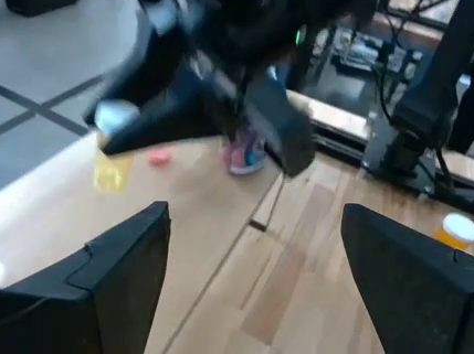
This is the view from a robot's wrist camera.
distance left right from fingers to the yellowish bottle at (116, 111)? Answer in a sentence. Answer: I need to move sideways to line up with the yellowish bottle at (116, 111), and the move is 8.0 centimetres to the left.
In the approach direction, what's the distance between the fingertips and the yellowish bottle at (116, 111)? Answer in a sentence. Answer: Counting only the direction the gripper points, the yellowish bottle at (116, 111) is ahead of the jaw tips by 11.8 centimetres.
